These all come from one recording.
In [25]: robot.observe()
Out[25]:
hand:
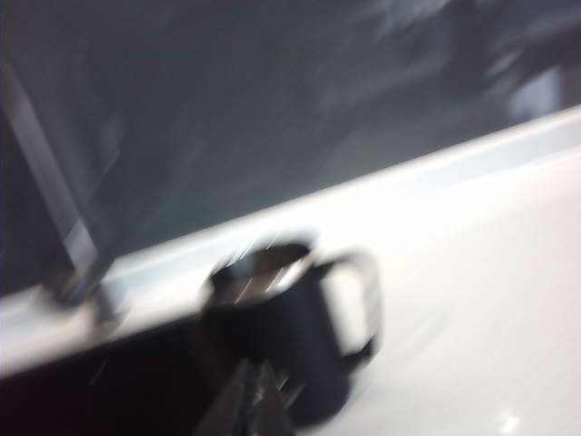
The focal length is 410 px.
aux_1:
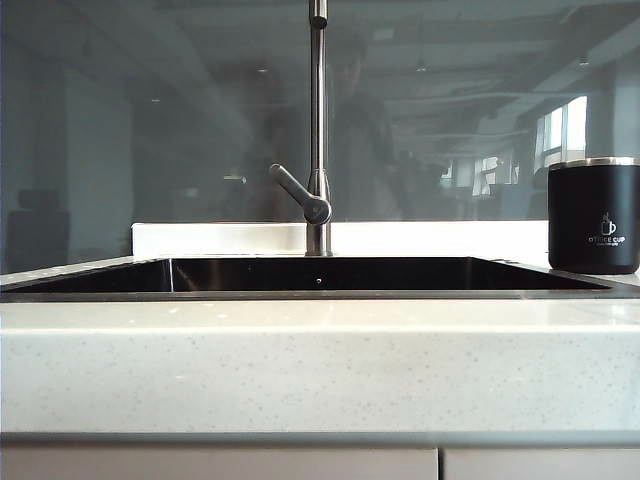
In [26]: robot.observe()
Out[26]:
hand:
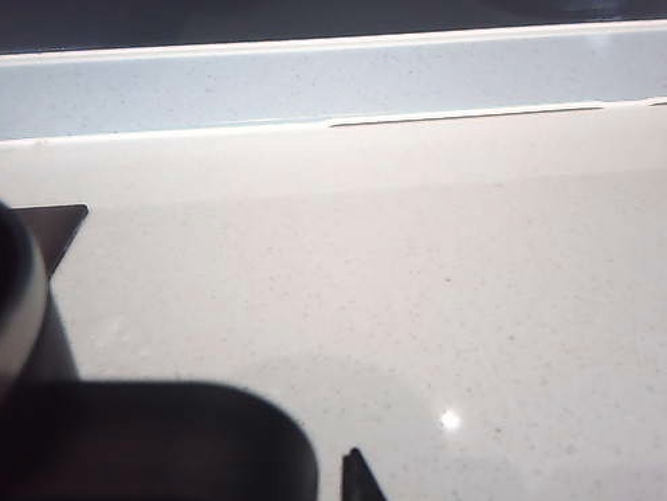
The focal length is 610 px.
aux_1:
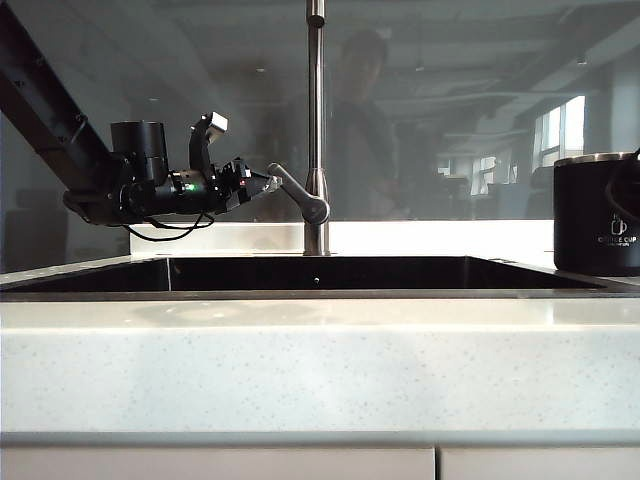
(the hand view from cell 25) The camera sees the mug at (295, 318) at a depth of 24.0 centimetres.
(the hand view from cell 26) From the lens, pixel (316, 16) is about 41.0 centimetres away.
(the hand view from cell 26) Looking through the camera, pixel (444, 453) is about 18.6 centimetres away.
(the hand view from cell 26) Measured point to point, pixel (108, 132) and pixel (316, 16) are 16.1 centimetres apart.
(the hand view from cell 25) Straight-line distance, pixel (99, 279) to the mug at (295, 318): 43.1 centimetres.
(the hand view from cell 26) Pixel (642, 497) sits 17.1 centimetres from the camera.
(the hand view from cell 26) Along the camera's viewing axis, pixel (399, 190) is 34.3 centimetres out.
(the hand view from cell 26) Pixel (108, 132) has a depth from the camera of 41.7 centimetres.
